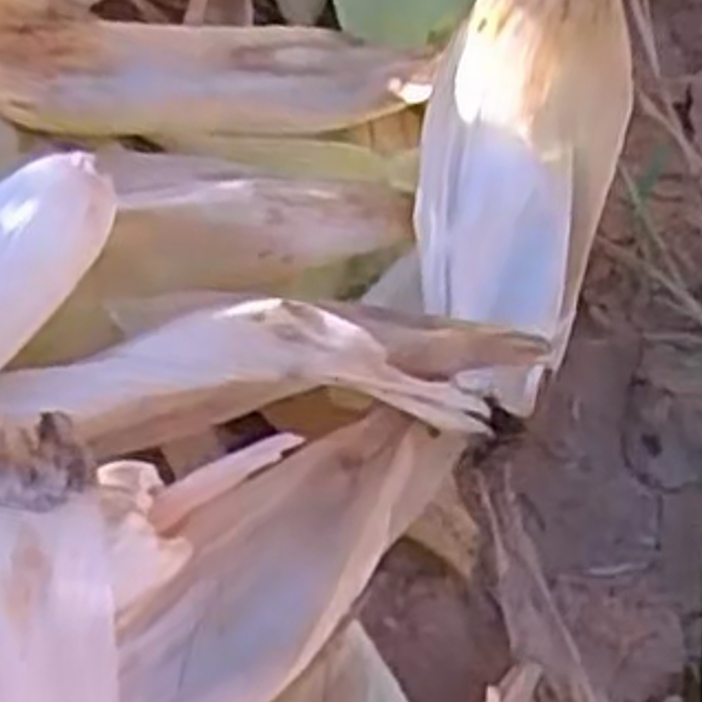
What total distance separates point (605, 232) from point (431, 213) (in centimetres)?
13.9

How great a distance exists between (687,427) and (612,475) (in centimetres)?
4.1

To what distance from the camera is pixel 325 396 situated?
57.0 centimetres

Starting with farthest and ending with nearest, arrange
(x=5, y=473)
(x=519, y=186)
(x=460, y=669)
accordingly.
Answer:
(x=519, y=186)
(x=460, y=669)
(x=5, y=473)

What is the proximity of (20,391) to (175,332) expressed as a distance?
0.061m

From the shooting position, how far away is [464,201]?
596mm

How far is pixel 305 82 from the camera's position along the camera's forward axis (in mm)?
702

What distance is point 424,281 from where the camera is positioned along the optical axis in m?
0.594

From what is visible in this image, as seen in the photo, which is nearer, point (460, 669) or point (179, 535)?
point (179, 535)

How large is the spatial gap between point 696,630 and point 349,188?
9.20 inches

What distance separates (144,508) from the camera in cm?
49.3

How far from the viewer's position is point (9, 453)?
1.549ft

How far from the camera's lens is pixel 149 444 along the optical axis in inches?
21.38

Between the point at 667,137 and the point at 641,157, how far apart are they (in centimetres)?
1.7

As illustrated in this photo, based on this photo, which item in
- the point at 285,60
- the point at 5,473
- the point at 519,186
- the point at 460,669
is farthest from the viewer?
the point at 285,60

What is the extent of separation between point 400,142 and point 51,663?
1.140 feet

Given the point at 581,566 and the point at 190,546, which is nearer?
the point at 190,546

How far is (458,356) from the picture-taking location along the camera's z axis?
0.553 metres

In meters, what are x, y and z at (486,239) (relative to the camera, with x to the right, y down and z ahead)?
(0.057, -0.047, 0.596)

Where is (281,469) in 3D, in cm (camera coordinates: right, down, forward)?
(-2.6, 4.4, 52.6)

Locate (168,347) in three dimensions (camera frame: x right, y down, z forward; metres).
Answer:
(-0.066, -0.001, 0.519)

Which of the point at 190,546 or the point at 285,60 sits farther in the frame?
the point at 285,60

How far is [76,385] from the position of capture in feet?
1.713
